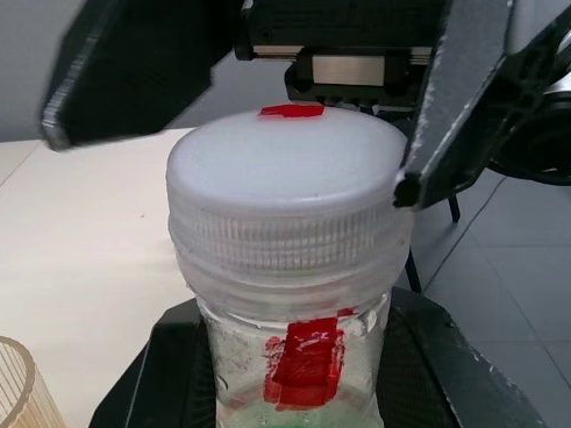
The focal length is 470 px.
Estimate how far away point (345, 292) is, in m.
0.06
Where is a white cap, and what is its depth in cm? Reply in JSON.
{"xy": [288, 232], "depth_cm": 5.7}
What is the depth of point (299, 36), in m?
0.11
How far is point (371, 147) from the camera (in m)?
0.07
